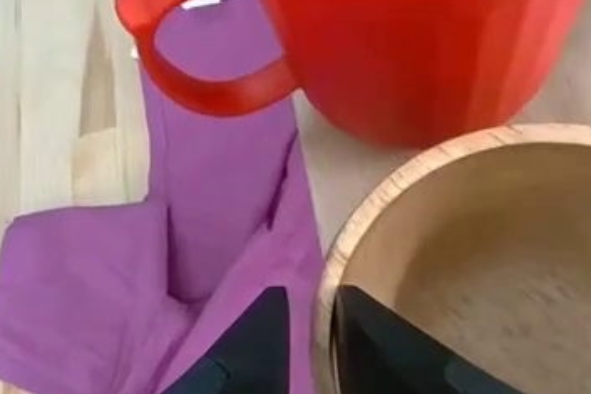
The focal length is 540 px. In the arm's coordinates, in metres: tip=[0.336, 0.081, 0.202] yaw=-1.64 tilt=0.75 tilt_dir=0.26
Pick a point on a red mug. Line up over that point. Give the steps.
Red mug: pixel (422, 14)
Going straight down, the gripper lands at: (392, 370)
Error right in the picture ~ 0.026 m
Error up in the picture ~ 0.048 m
Picture right, in the arm's axes = (cos(yaw), sin(yaw)) = (cos(-1.64), sin(-1.64)) = (-0.069, -0.998)
Picture up, in the arm's axes = (-sin(yaw), cos(yaw)) = (0.998, -0.069)
Move = error right * picture right + error up * picture up = 0.026 * (-0.069, -0.998) + 0.048 * (0.998, -0.069) = (0.046, -0.029) m
New position = tip + move = (0.336, 0.081) + (0.046, -0.029) = (0.382, 0.052) m
Distance to move = sqrt(0.046**2 + (-0.029)**2) = 0.054 m
Lined up before moving (within 0.02 m)? 0.054 >= 0.02, so no
